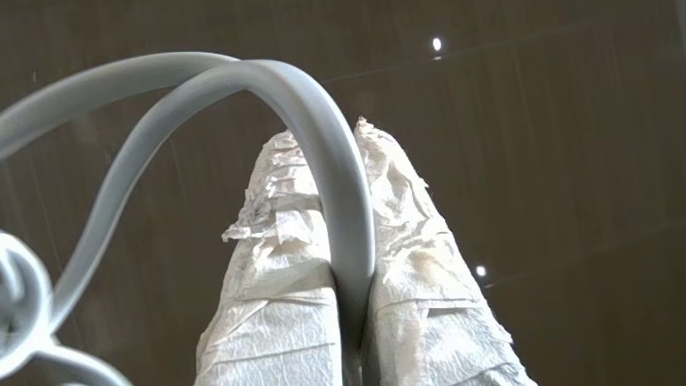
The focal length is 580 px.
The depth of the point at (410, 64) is 55.0 inches.
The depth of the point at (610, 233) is 60.9 inches.
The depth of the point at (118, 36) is 47.7 inches.
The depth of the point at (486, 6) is 56.6 inches.
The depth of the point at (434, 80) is 55.8 inches.
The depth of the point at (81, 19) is 46.8 inches.
